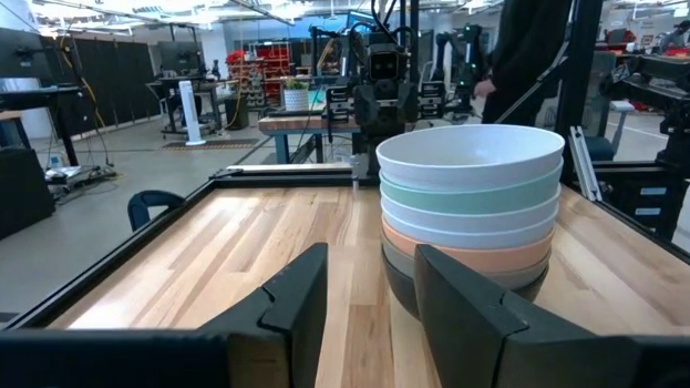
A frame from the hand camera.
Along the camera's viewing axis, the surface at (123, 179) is 3699 millimeters out.
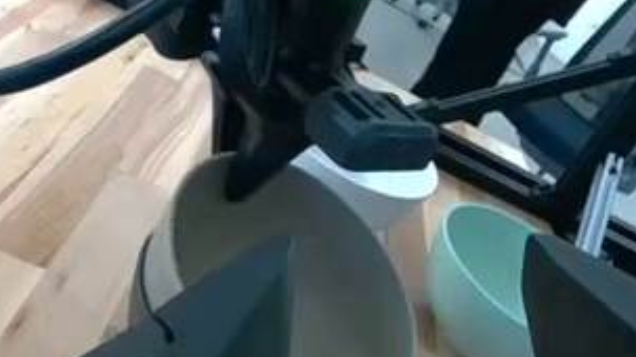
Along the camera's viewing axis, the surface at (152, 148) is 531 millimeters out.
